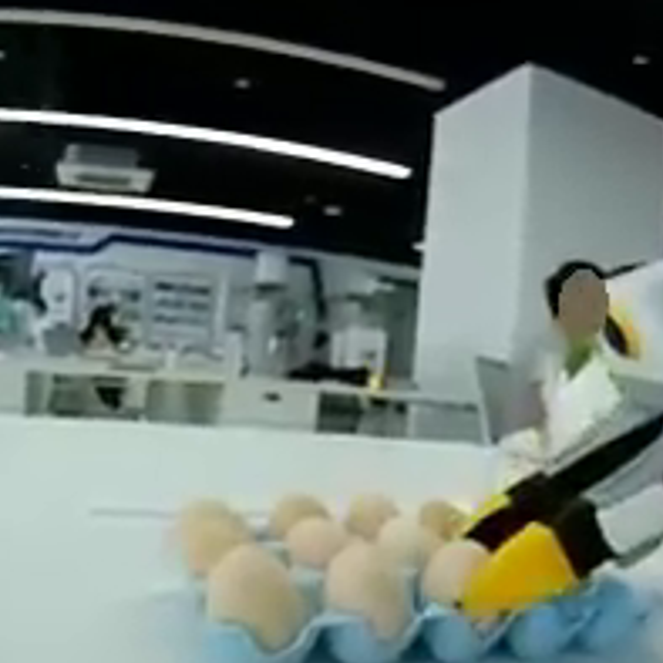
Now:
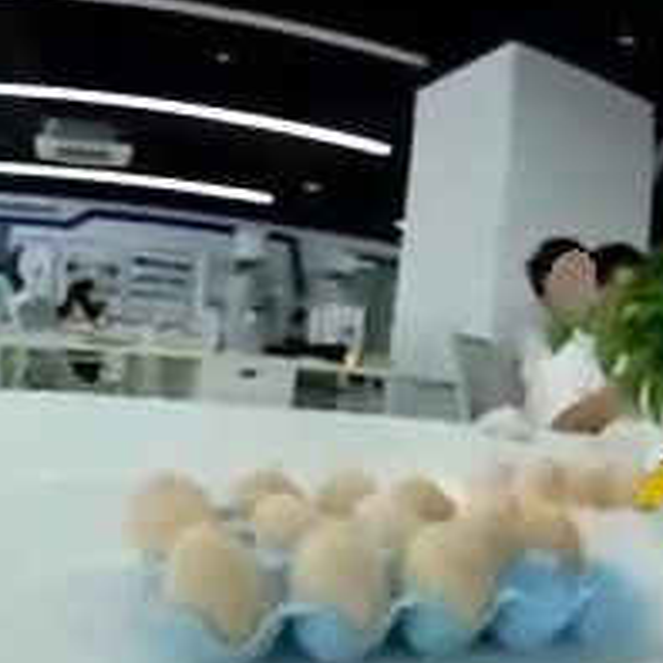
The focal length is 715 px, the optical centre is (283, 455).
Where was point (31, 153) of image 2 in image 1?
[52, 179]
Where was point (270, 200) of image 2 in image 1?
[291, 224]
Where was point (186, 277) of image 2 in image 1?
[207, 302]
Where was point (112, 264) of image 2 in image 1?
[134, 289]
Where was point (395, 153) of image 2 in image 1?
[414, 176]
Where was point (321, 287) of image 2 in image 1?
[342, 310]
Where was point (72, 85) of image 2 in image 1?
[91, 112]
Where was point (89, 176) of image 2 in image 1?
[109, 202]
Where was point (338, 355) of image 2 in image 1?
[360, 378]
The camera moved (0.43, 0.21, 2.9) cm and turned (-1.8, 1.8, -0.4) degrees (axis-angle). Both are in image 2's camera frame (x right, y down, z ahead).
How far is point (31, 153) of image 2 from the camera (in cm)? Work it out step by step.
Same point in image 1: (52, 179)
Lens distortion: too large to triangulate
Estimated depth ≈ 540.7 cm
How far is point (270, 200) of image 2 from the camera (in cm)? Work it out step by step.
Same point in image 1: (291, 224)
Lens distortion: too large to triangulate
Estimated depth ≈ 576.9 cm
